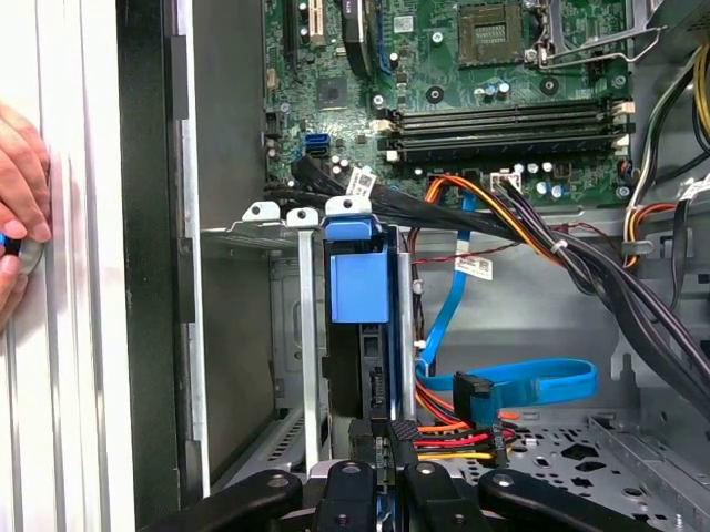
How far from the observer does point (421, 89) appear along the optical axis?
30.1cm

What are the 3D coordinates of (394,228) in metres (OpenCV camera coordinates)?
(0.017, -0.017, 0.176)

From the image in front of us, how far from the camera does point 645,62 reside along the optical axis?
28.6 centimetres

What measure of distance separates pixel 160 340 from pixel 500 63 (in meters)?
0.27

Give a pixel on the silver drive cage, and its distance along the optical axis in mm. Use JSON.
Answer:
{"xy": [257, 226], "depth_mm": 176}

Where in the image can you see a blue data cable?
(521, 386)

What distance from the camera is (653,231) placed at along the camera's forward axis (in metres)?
0.25

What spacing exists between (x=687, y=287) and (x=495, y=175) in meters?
0.12

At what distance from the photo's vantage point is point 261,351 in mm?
296

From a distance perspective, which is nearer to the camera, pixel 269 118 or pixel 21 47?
pixel 269 118

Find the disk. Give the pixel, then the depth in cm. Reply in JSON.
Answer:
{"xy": [357, 290], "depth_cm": 16.6}

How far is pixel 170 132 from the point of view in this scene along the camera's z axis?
0.16 meters

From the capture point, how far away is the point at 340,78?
307 millimetres

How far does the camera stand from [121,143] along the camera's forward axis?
0.16m

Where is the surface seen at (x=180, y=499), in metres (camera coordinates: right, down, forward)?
(-0.063, 0.084, 0.160)

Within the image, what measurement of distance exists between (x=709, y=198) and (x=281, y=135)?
252 millimetres

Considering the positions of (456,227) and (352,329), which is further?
(456,227)

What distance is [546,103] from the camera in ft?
0.93

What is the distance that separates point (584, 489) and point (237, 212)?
0.755ft
